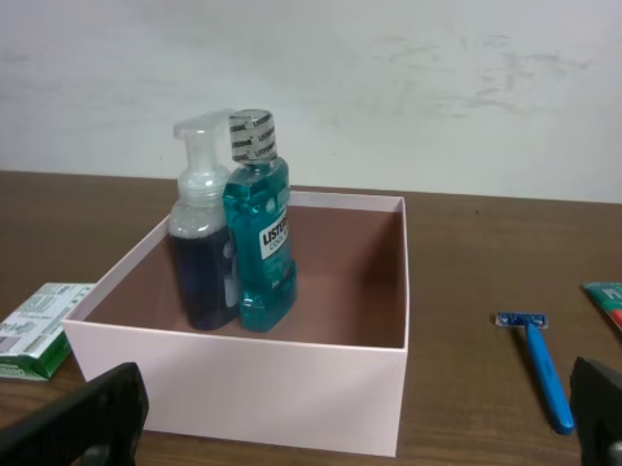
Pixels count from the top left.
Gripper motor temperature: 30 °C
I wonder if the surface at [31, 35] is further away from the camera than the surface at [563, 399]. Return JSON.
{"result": true}
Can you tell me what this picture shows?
It shows an open pale pink box holding two bottles on a brown wooden table, with a blue razor and a few other items lying around it.
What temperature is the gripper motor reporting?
30 °C
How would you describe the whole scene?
A brown wooden table stands against a plain, pale wall. An open pale pink box in the middle holds a pump bottle with dark liquid and a bottle of teal mouthwash. A green-and-white box lies to the left, a blue razor lies to the right, and dark gripper fingers show at the bottom corners.
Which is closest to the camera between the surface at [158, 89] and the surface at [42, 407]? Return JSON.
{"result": "surface at [42, 407]"}
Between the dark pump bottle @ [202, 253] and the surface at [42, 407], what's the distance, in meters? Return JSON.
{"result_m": 0.150}
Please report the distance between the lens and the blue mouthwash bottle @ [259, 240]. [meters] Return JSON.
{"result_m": 0.319}
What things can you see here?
Pink box, pump bottle, mouthwash, razor, green-and-white box
